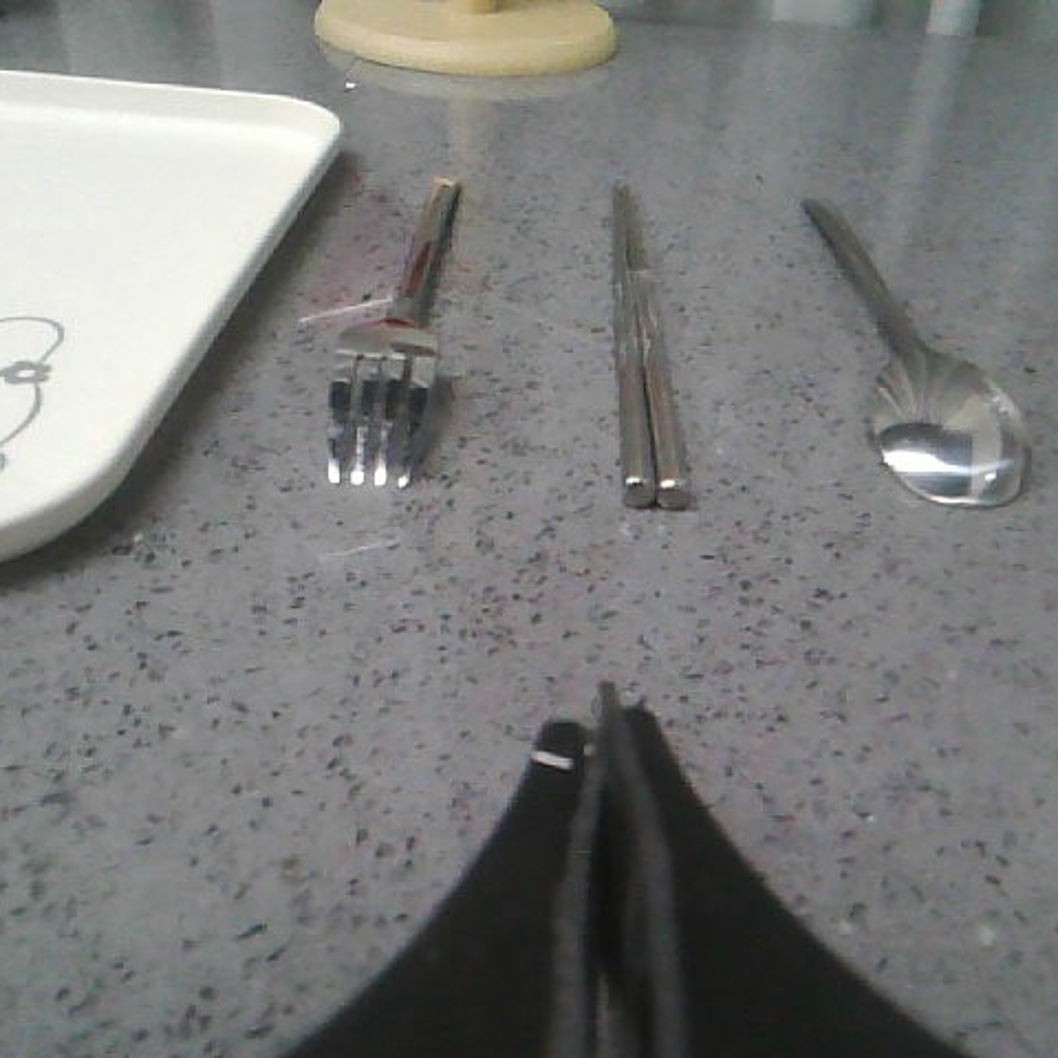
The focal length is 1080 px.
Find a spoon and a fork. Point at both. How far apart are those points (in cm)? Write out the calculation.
Spoon: at (946, 428), depth ≈ 26.3 cm
Fork: at (386, 358), depth ≈ 24.4 cm
Offset in the image plane ≈ 13.3 cm
Depth offset = 26.3 - 24.4 = 1.9 cm
Distance = √(offset in the image plane² + depth offset²) = √(13.3² + 1.9²) = 13.4 cm
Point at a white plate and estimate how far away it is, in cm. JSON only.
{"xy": [84, 225], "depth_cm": 32.3}
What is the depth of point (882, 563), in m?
0.22
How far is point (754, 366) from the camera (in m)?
0.29
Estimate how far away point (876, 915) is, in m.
0.15
